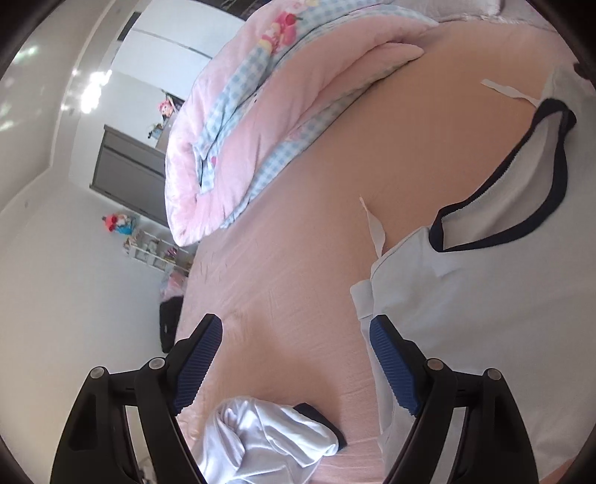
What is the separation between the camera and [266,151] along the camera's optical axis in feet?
1.653

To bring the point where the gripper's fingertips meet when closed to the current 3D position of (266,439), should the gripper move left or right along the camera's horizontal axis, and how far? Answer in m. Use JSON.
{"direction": "left", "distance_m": 0.032}

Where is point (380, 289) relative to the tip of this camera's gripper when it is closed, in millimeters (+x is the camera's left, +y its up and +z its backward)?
(-73, 5, -53)

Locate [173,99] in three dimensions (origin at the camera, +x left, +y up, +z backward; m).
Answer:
(0.986, 1.256, -1.345)

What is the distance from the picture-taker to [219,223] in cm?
62.7

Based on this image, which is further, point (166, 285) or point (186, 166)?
point (166, 285)

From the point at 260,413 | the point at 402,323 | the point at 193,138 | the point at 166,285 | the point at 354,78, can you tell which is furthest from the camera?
the point at 166,285

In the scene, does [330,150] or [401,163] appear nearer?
[401,163]

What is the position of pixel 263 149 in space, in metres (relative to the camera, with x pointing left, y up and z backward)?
(0.073, 0.246, -0.494)

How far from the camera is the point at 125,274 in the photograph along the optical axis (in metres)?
1.864

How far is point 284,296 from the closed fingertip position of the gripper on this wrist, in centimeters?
22.3

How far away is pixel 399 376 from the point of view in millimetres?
74

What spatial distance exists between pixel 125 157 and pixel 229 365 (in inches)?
102.61

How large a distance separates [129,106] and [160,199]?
1.188 m

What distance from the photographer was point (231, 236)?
74.7 cm

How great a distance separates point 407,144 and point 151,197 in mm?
2773

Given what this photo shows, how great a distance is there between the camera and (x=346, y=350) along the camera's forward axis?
218mm

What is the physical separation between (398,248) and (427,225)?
5.3 centimetres

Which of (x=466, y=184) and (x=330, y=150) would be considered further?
(x=330, y=150)

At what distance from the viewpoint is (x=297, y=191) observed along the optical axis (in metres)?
0.477

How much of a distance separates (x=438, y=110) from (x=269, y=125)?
34.7 centimetres

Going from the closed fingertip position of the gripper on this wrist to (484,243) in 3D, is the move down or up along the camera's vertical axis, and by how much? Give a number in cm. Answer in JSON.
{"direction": "up", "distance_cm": 4.2}

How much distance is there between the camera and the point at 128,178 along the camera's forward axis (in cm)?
202.6

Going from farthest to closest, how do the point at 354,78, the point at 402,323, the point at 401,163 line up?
the point at 354,78, the point at 401,163, the point at 402,323

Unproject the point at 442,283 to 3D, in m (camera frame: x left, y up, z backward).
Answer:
(-0.112, -0.021, -0.147)

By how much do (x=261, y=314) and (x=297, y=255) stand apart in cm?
12.1

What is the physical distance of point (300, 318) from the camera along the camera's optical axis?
0.299m
